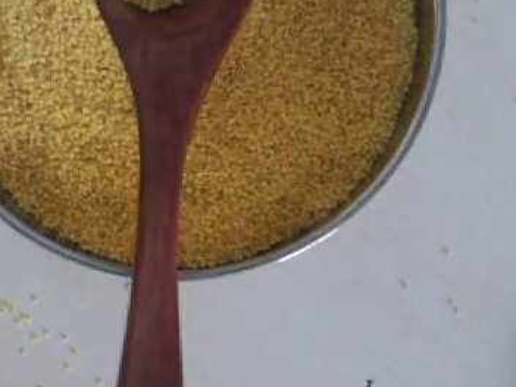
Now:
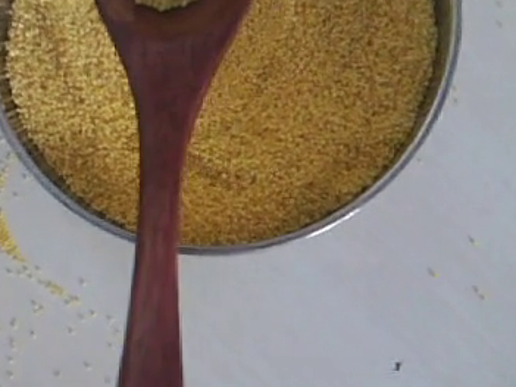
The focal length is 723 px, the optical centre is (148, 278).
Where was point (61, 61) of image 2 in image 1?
[4, 60]
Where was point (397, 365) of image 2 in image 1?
[368, 383]
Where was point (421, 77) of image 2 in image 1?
[400, 82]
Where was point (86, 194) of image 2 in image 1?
[35, 210]
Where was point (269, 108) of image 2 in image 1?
[237, 114]
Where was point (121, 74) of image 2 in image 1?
[75, 75]
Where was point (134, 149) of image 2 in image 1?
[89, 159]
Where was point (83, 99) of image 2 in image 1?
[30, 104]
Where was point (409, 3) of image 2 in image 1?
[388, 2]
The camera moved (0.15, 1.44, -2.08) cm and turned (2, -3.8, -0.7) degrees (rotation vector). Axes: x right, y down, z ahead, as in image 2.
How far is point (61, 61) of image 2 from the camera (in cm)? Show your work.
Same point in image 1: (4, 60)
Lens distortion: small
With the camera's turn undone = (4, 60) rotated by (-2, 3.8, 0.7) degrees = (57, 88)
Disparity in y = 88 − 61 = 27 px
Pixels from centre = 88 − 278 = -190 px
Depth = (focal length × move down − pixels from centre × move ahead) ÷ disparity = (723 × 1.44 − (-190) × (-2.08)) ÷ 27 = (1041.12 − 395.2) ÷ 27 = 645.92 ÷ 27 = 23.9 cm
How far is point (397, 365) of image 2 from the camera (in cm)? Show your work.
Same point in image 1: (368, 383)
Lens distortion: small
With the camera's turn undone = (368, 383) rotated by (-2, 3.8, 0.7) degrees = (422, 415)
Disparity in y = 415 − 365 = 50 px
Pixels from centre = 415 − 278 = 137 px
Depth = (focal length × move down − pixels from centre × move ahead) ÷ disparity = (723 × 1.44 − 137 × (-2.08)) ÷ 50 = (1041.12 − (-284.96)) ÷ 50 = 1326.08 ÷ 50 = 26.5 cm
